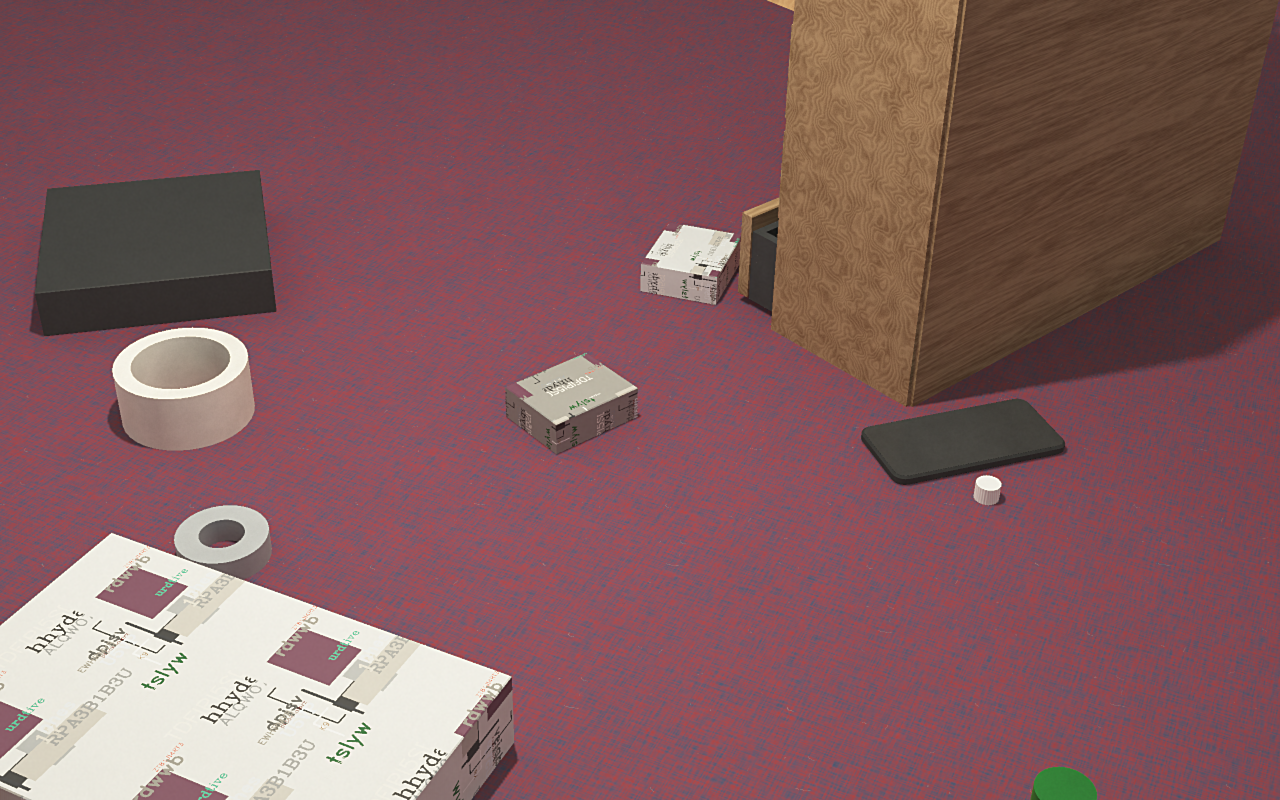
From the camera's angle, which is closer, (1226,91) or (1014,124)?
(1014,124)

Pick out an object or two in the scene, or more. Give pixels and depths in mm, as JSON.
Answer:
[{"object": "box", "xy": [153, 253], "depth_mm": 1435}]

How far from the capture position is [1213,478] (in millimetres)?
1261

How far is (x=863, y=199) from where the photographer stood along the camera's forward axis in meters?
1.286

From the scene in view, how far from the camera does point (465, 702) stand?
38.12 inches

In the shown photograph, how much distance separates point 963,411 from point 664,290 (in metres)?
0.303

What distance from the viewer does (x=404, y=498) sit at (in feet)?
4.012

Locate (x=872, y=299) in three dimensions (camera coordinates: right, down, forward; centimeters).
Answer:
(18.7, -8.1, 131.9)

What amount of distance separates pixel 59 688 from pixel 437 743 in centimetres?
23.1

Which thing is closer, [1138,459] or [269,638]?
[269,638]

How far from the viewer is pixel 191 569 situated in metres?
1.064

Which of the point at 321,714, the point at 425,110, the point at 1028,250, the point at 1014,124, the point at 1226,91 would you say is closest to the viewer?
the point at 321,714

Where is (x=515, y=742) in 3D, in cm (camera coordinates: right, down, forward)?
(-7.7, 21.3, 102.0)

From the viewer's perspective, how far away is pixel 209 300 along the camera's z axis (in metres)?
1.419

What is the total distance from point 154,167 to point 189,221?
0.218 m

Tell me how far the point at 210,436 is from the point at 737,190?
2.040ft

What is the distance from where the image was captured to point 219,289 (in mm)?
1415

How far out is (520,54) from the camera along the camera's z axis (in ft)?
6.339
